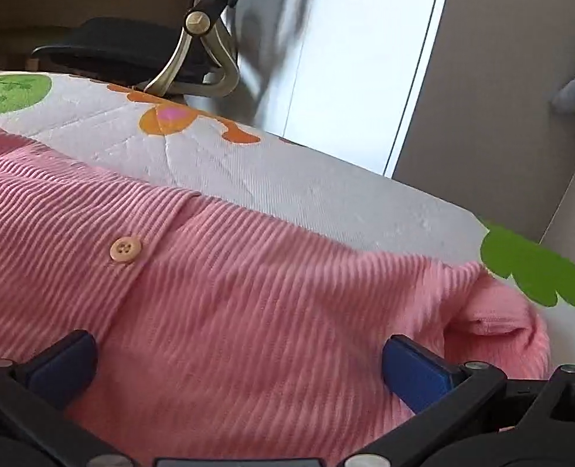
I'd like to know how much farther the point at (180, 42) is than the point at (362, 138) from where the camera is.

13 centimeters

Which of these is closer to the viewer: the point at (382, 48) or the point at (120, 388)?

the point at (120, 388)

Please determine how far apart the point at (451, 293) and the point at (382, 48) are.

59 centimeters

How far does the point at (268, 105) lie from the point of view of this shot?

109 centimeters

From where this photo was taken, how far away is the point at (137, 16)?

167 centimeters

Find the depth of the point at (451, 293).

18 centimeters

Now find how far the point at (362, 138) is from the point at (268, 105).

42 centimeters

